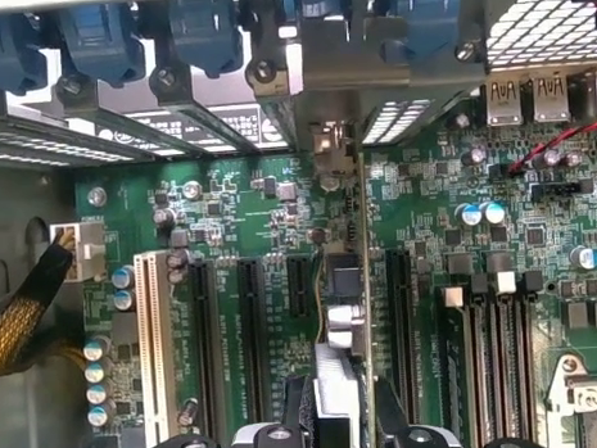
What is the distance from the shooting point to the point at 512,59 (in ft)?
0.54

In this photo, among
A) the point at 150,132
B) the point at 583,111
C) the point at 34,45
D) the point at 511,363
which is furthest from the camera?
the point at 511,363

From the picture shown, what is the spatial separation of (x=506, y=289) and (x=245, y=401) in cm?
11.6

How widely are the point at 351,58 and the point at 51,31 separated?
61mm

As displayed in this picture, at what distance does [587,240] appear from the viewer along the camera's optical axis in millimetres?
208

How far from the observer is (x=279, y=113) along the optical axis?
0.12m

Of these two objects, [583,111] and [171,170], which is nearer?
[583,111]

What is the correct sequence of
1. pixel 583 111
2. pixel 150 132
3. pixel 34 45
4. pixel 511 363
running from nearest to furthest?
pixel 34 45
pixel 150 132
pixel 583 111
pixel 511 363

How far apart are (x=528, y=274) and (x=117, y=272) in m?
0.16

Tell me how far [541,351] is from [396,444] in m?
0.13

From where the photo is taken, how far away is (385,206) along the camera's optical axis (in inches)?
8.35

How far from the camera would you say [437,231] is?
211 millimetres

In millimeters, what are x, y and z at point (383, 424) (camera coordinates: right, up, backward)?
(19, -45, -116)

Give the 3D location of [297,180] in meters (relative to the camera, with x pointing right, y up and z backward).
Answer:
(-0.001, 0.019, -0.214)

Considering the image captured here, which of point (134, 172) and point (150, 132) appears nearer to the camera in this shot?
point (150, 132)

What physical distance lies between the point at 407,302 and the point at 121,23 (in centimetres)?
15.3

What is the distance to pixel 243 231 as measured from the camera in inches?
8.50

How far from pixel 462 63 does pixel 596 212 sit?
0.14 m

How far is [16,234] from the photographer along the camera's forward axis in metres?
0.19

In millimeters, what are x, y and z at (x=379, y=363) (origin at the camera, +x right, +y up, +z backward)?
(34, -59, -214)

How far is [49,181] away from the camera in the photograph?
0.21 metres

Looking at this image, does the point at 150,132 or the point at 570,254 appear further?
the point at 570,254

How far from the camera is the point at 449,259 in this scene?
0.21 meters
